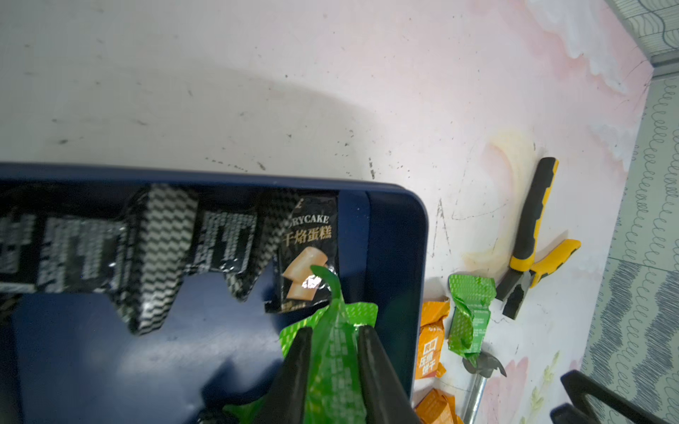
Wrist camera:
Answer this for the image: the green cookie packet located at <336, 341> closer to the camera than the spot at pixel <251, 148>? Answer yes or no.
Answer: Yes.
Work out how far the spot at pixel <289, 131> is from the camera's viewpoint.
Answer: Around 0.147 m.
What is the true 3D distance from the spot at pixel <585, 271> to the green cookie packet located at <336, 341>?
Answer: Around 0.507 m.
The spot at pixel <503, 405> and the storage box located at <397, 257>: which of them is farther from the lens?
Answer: The spot at pixel <503, 405>.
